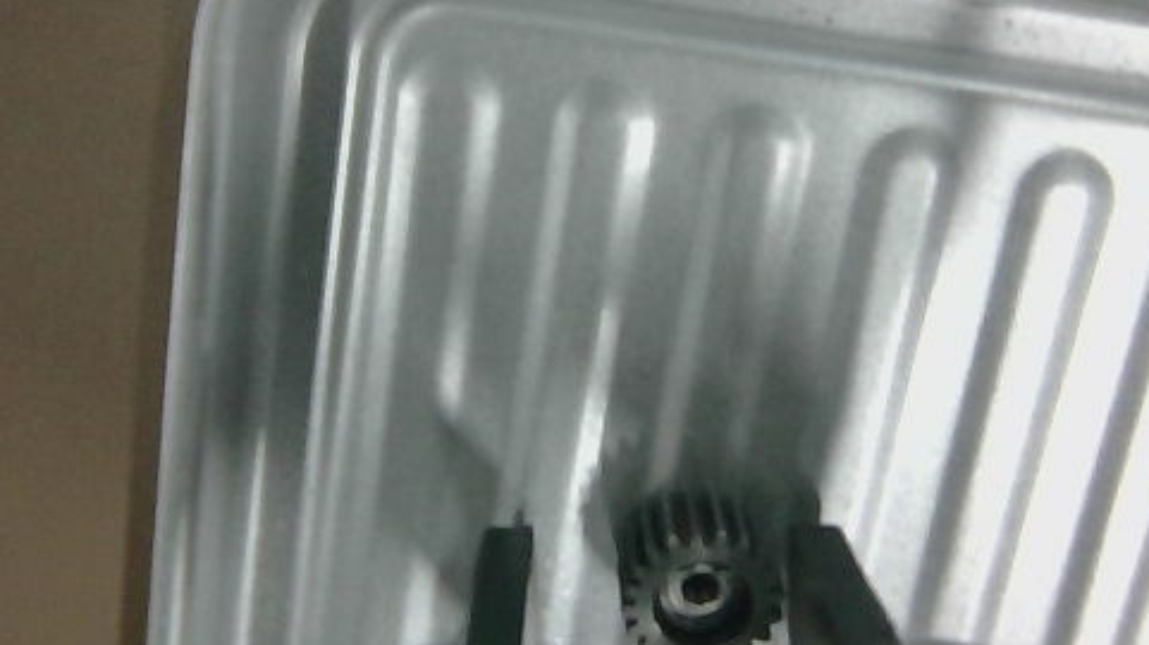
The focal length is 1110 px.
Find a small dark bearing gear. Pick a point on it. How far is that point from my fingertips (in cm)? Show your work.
Where the fingertips would meet: pixel (659, 593), depth: about 16.0 cm
Small dark bearing gear: pixel (698, 586), depth: about 15.0 cm
Forward = object depth - fingertip depth = 15.0 - 16.0 = -1.0 cm
Right of the fingertips: about 0.5 cm
Down from the fingertips: about -0.4 cm
Distance = sqrt(forward^2 + right^2 + down^2) = sqrt((-1.0)^2 + 0.5^2 + (-0.4)^2) = 1.2 cm
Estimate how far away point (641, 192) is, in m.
0.148
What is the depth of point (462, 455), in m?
0.156
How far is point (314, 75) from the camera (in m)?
0.143
